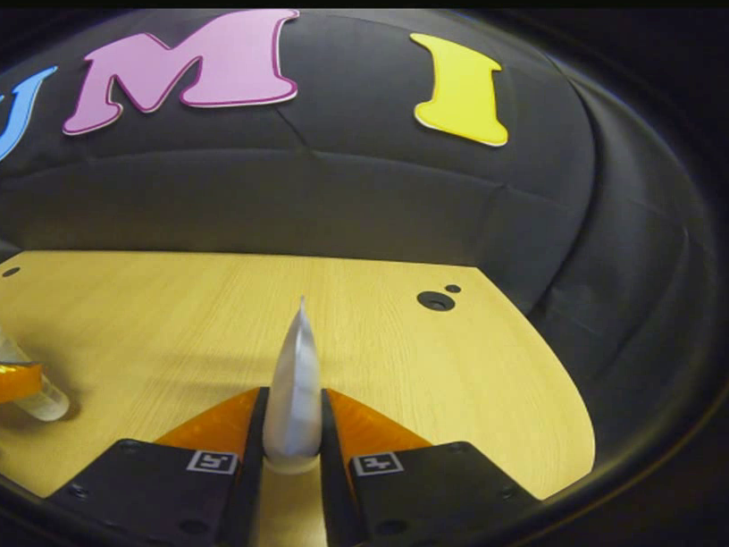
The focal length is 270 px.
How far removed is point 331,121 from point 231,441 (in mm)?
413

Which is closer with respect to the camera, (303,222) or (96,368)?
(96,368)

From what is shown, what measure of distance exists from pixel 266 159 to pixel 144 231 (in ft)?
0.959

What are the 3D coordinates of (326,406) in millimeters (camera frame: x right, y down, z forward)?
(-15, 73, 117)

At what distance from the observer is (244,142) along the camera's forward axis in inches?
12.68

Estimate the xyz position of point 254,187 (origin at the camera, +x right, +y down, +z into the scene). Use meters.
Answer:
(-0.160, -0.158, 0.376)

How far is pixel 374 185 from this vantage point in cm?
41.1

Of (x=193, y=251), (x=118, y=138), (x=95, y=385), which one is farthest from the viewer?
(x=193, y=251)

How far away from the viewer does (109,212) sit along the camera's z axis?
32.5 cm

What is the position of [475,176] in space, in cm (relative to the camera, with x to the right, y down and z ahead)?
(21.5, -19.8, 41.5)

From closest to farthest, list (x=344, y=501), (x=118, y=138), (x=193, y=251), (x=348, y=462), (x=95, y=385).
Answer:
(x=344, y=501) → (x=348, y=462) → (x=95, y=385) → (x=118, y=138) → (x=193, y=251)

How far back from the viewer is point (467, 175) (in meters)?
0.413

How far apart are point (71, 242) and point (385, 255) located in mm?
740

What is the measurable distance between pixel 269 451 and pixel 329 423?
32 millimetres

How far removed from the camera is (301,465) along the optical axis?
0.078m

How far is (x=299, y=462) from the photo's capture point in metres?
0.077

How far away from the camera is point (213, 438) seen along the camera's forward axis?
0.071 m

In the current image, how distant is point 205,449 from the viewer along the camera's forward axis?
6.3cm

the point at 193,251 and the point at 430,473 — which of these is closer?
the point at 430,473

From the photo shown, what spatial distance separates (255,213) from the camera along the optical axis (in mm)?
409

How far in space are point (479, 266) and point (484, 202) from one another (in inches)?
7.11

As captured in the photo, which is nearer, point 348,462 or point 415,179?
point 348,462

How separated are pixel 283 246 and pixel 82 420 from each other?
1.443ft
